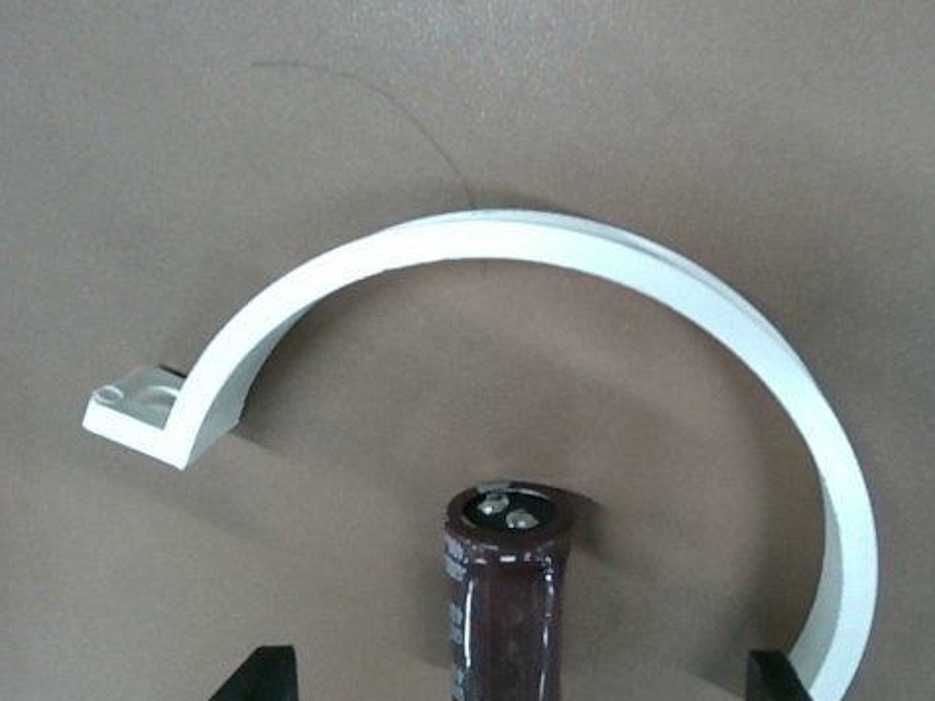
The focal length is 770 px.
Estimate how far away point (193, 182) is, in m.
0.17
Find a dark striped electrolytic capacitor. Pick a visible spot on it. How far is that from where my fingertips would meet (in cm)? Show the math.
Where the fingertips would meet: pixel (521, 690), depth: about 16.4 cm
Dark striped electrolytic capacitor: pixel (508, 530), depth: about 17.0 cm
Ahead = object depth - fingertip depth = 17.0 - 16.4 = 0.6 cm
Right of the fingertips: about -0.3 cm
Down from the fingertips: about -3.4 cm
Distance = sqrt(ahead^2 + right^2 + down^2) = sqrt(0.6^2 + (-0.3)^2 + (-3.4)^2) = 3.5 cm
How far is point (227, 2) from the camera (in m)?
0.16
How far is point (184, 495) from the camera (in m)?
0.20
